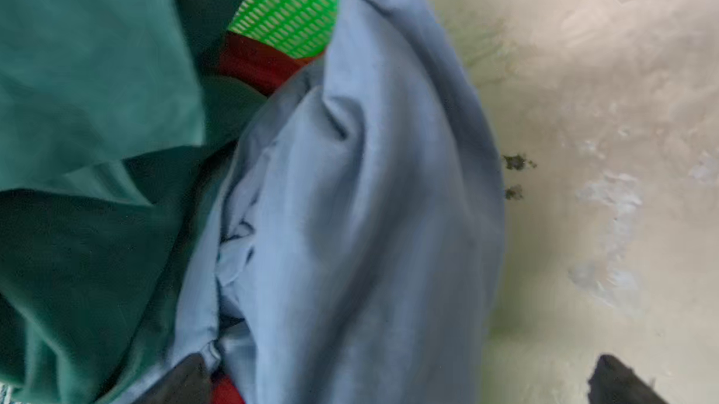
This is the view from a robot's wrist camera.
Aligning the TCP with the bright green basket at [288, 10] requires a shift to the left.
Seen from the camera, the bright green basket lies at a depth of 30.7 cm.
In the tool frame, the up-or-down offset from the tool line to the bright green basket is 4.1 cm up.
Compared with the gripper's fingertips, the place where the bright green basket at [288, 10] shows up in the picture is higher.
